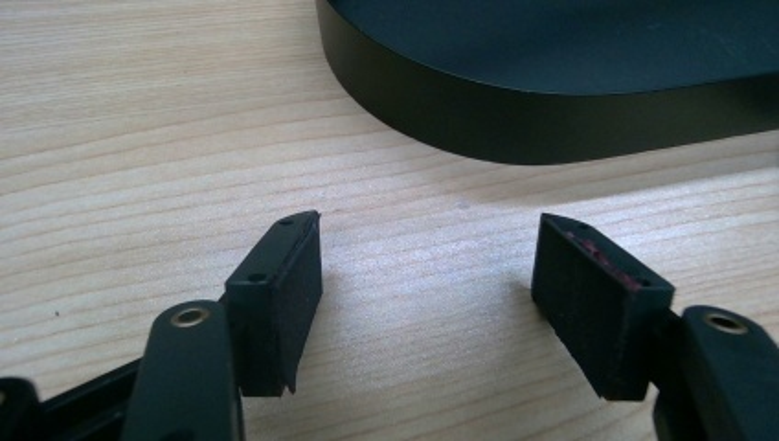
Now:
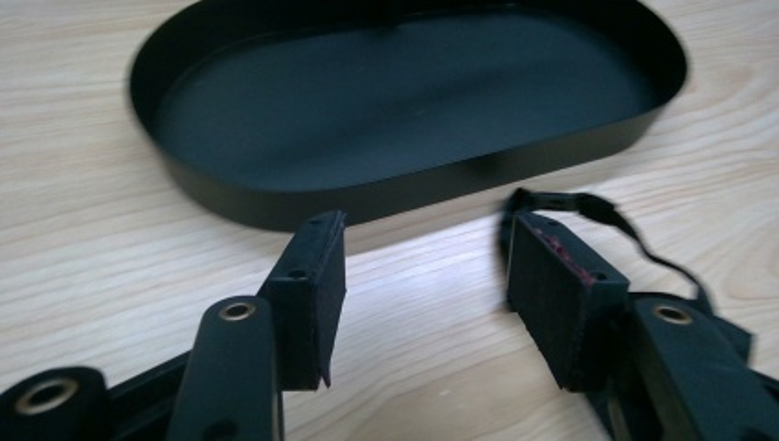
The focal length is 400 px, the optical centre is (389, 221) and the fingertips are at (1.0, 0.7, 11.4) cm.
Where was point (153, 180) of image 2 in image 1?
[325, 85]
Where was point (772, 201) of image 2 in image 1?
out of view
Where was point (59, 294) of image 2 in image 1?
[223, 208]
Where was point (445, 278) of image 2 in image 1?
[728, 245]
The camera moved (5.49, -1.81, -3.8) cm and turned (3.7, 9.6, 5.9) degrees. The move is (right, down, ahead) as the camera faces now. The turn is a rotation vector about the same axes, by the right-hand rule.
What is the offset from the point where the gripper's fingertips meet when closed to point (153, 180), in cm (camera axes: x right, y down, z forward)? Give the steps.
Same point in image 1: (325, 85)
Lens distortion: small
With the camera's turn undone = (325, 85) rotated by (-3.7, -9.6, -5.9) degrees = (243, 119)
Shift in x = 243 − 153 = 90 px
Pixels from centre = 243 − 389 = -146 px
Depth = (focal length × move right − pixels from centre × move ahead) / shift = (400 × 5.49 − (-146) × (-3.8)) / 90 = (2196 − 554.8) / 90 = 1641.2 / 90 = 18.2 cm
Right of the camera = (x − centre x) × depth / focal length = (153 − 389) × 18.2 / 400 = -10.7 cm
Down from the camera = (y − centre y) × depth / focal length = (180 − 221) × 18.2 / 400 = -1.9 cm
Offset = (right, down, depth) − fingertips = (-10.7, -1.9, 18.2) − (1.0, 0.7, 11.4) = (-11.7, -2.6, 6.8) cm
Between the fingers? no
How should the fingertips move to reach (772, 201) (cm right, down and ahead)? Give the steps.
Same point in image 1: out of view, so can't triangulate
Depth by eye ≈ 20.5 cm
Right of the camera ≈ 19.8 cm
Down from the camera ≈ -1.0 cm
Offset = (right, down, depth) − fingertips = (19.8, -1.0, 20.5) − (1.0, 0.7, 11.4) = (18.8, -1.7, 9.1) cm
Between the fingers? no
